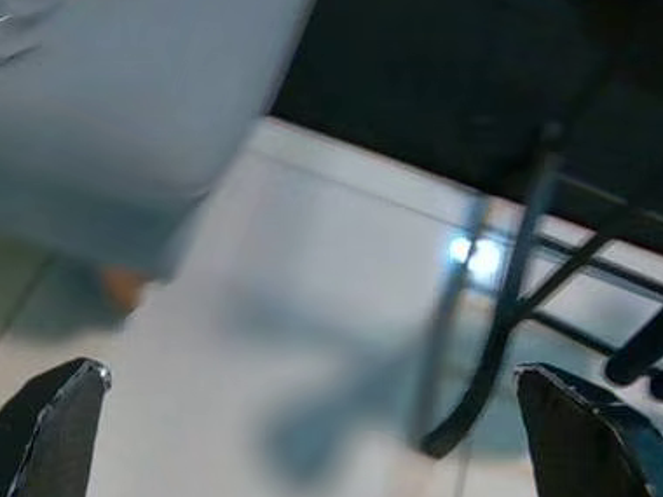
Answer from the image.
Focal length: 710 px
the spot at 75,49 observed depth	49.2 centimetres
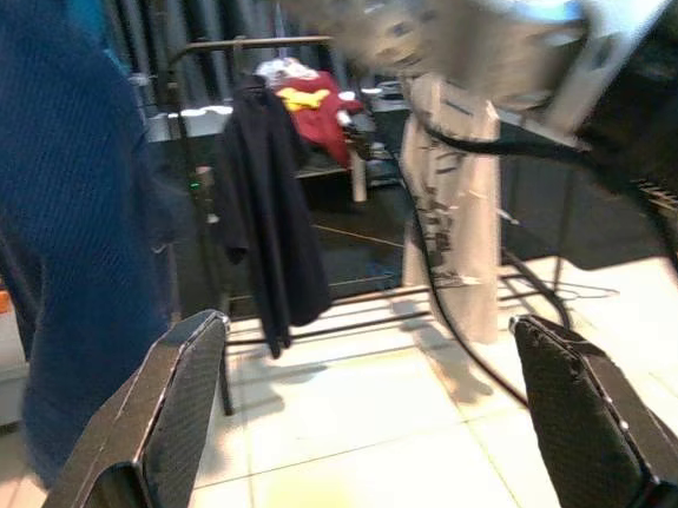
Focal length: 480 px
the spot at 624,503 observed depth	6.8 centimetres
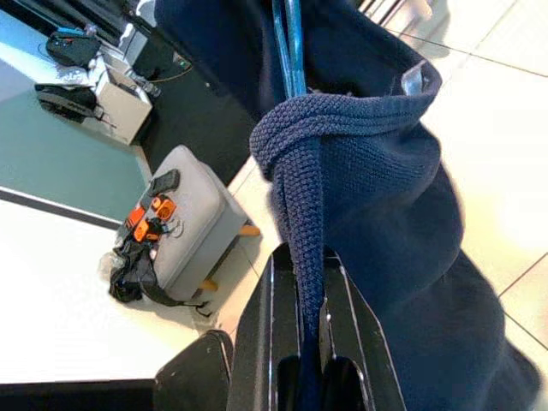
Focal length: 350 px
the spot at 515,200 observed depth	90.9 centimetres
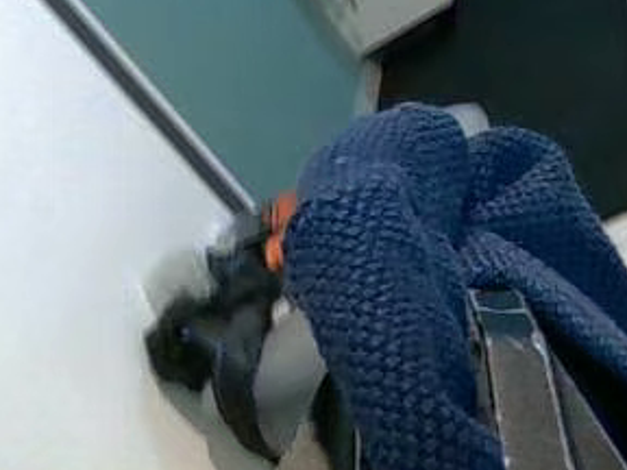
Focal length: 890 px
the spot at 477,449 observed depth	6.8 centimetres
